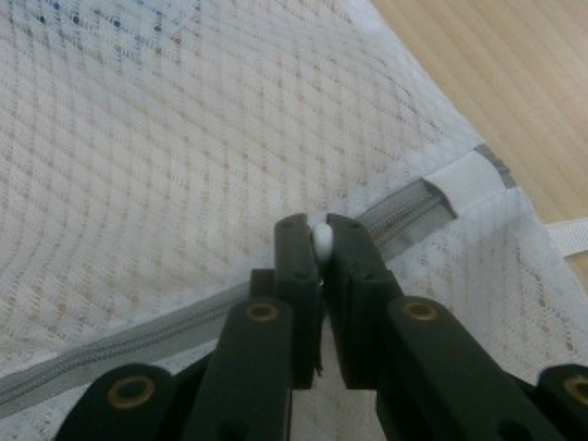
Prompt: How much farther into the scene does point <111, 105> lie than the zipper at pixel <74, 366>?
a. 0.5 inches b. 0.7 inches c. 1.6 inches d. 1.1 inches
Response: c.

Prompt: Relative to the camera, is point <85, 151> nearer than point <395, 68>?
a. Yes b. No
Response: a.

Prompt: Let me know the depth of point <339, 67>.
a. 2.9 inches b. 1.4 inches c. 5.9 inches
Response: c.

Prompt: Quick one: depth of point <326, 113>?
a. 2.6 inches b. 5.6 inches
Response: b.

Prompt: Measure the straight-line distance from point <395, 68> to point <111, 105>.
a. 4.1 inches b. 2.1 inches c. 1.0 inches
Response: a.

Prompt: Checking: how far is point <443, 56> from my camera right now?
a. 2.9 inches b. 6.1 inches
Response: b.

